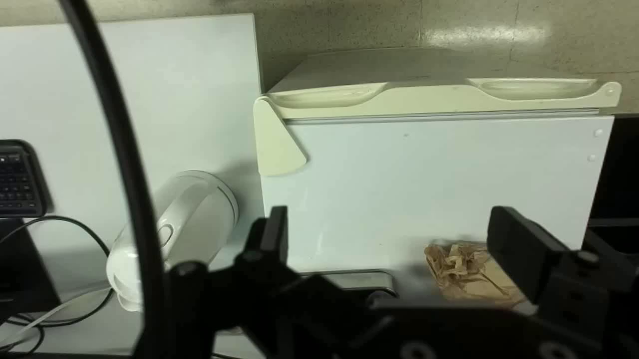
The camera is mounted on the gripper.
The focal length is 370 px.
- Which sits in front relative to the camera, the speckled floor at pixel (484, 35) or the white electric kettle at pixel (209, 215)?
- the white electric kettle
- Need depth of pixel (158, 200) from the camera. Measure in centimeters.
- 56.2 cm
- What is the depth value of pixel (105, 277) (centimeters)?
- 80.1 cm
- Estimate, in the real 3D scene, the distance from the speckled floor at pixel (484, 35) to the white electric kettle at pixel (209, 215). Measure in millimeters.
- 1165 mm
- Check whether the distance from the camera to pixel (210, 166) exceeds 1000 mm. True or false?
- false
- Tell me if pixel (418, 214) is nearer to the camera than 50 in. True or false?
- true
